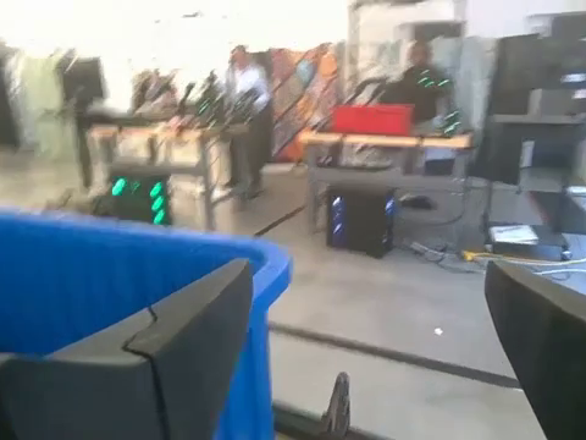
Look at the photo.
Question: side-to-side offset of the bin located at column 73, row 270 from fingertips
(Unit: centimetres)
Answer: 27.6 left

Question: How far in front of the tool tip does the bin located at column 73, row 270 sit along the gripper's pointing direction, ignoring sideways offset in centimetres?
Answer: 26.8

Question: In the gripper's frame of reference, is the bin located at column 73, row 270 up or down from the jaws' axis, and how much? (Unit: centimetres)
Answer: 13.9 down

